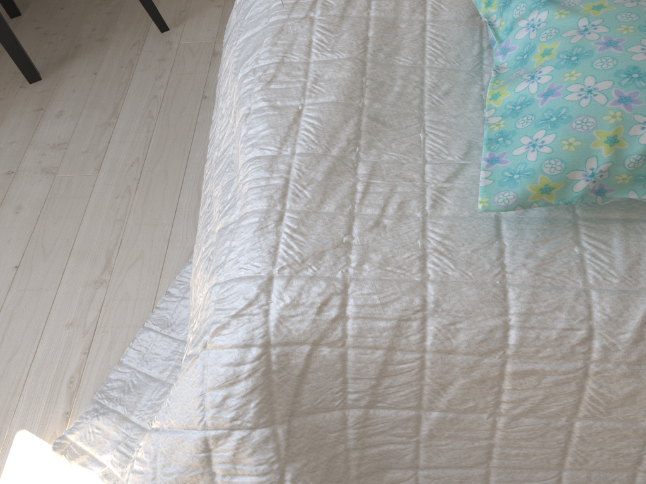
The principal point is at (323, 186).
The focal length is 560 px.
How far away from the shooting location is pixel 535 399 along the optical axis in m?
0.58

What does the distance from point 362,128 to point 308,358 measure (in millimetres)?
291

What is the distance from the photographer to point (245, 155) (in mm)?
723

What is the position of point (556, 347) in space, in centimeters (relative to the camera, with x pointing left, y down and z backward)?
(-23, 16, -55)

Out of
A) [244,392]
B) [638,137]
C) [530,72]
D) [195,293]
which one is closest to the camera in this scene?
[638,137]

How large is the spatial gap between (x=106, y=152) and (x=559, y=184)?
3.89 ft

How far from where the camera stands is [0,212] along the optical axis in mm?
1347

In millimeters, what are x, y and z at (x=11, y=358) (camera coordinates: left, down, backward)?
(626, 346, -1118)

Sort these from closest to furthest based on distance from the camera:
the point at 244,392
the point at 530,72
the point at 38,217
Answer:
1. the point at 244,392
2. the point at 530,72
3. the point at 38,217

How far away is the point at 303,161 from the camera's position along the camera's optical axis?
68 centimetres

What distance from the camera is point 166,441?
62cm

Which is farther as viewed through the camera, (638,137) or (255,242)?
(255,242)

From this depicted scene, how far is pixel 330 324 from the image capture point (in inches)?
22.8

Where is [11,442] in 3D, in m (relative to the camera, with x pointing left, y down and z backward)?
(0.57, 0.47, -1.02)

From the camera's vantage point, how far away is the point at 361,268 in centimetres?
60

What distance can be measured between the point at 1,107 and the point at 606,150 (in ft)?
5.20

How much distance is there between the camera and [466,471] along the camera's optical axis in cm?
63

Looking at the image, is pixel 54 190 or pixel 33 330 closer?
pixel 33 330

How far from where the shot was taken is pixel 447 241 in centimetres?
61

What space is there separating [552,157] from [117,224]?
1.03m

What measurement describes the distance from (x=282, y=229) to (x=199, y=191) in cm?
73

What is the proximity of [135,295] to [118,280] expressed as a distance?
6 centimetres

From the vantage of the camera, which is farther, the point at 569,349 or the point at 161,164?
the point at 161,164
